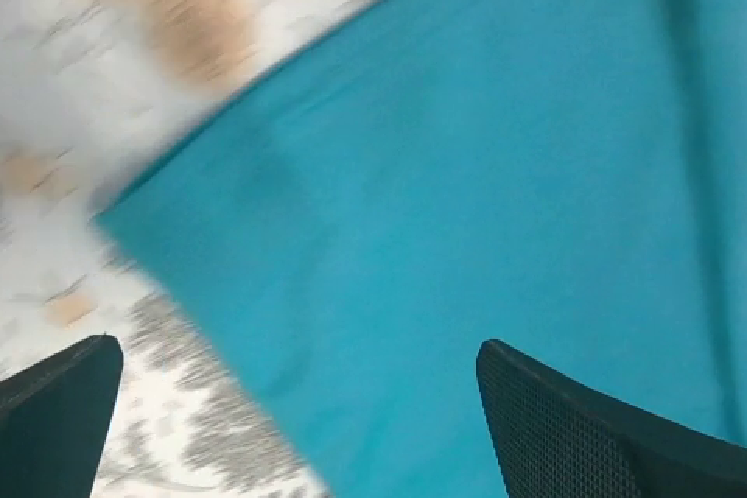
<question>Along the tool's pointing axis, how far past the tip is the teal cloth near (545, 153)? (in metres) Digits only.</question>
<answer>0.107</answer>
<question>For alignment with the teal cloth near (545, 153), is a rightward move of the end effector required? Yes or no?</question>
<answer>Yes.</answer>
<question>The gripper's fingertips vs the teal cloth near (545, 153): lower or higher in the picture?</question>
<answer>Lower.</answer>
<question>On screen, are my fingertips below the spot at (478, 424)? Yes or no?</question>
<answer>No.</answer>
